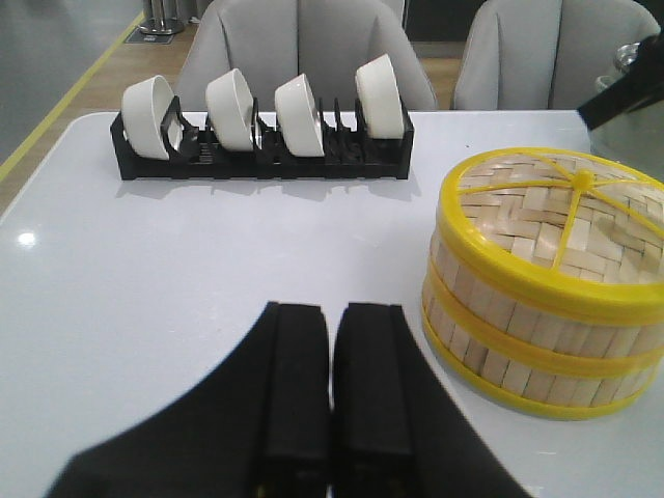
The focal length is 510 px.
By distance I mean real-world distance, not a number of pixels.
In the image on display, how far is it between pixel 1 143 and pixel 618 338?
2.84 m

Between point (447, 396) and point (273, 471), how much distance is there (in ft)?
0.10

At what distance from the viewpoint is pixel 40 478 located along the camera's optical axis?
37.8 centimetres

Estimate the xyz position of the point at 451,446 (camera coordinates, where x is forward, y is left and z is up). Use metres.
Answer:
(0.073, -0.017, -0.032)

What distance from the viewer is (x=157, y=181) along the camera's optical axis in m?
0.71

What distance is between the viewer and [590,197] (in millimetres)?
420

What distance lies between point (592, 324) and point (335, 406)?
332 millimetres

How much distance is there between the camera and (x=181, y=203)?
669 mm

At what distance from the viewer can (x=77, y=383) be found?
0.45 metres

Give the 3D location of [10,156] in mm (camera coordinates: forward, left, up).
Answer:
(2426, 1522, 330)

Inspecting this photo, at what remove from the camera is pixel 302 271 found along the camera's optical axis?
0.57 meters

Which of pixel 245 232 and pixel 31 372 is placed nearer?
pixel 31 372

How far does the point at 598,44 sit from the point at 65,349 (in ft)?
3.57

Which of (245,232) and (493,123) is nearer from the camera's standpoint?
(245,232)

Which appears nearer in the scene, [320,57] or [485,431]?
[485,431]

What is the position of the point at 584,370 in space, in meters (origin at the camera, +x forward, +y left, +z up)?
(0.393, -0.193, -0.111)

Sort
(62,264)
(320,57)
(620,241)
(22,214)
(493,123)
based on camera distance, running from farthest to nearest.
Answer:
(320,57)
(493,123)
(22,214)
(62,264)
(620,241)

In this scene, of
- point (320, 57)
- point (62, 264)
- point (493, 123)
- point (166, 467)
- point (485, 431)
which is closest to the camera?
point (166, 467)

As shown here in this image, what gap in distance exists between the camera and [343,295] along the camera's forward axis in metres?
0.54

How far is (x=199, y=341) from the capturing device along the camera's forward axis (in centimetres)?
48.5

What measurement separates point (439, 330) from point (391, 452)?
41.4cm

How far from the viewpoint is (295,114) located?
674 mm

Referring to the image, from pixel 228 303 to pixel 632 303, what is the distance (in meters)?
0.36
